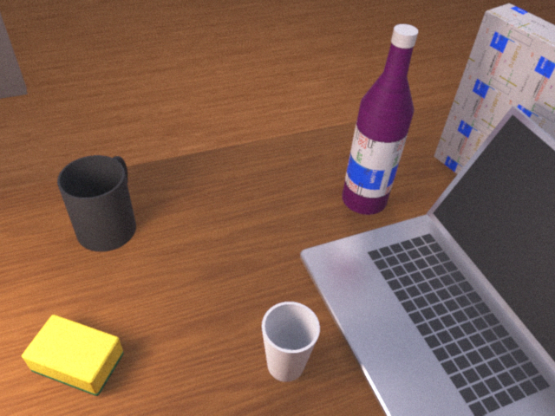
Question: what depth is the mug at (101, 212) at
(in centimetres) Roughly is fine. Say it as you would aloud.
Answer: seventy centimetres

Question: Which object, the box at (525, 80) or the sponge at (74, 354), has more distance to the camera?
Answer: the box

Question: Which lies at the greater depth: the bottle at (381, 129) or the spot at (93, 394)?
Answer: the bottle at (381, 129)

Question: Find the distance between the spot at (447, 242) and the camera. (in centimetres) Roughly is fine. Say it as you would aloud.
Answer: seventy-nine centimetres

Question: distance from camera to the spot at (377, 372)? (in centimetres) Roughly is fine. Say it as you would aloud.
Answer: sixty-three centimetres

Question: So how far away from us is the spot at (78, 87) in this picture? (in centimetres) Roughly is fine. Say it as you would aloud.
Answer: two hundred thirty-six centimetres

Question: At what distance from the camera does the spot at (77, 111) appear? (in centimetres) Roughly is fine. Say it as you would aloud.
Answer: two hundred twenty-four centimetres

